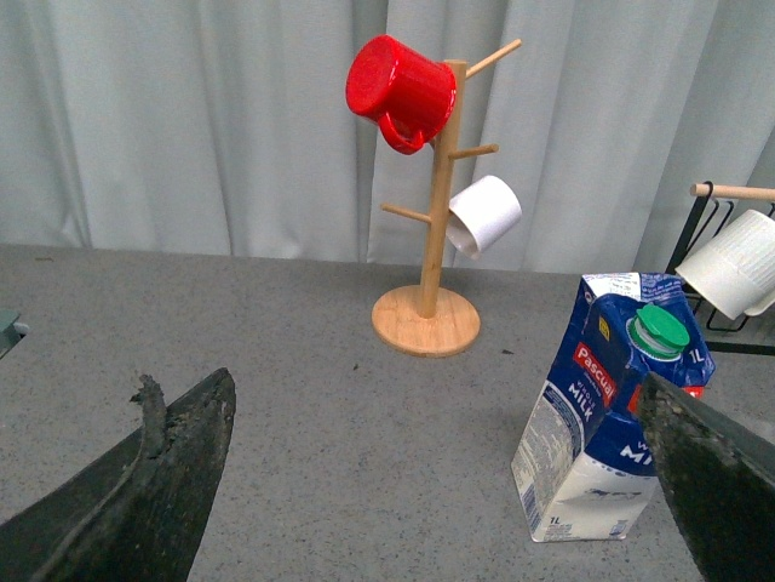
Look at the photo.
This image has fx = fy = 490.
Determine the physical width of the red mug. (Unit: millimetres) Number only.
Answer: 92
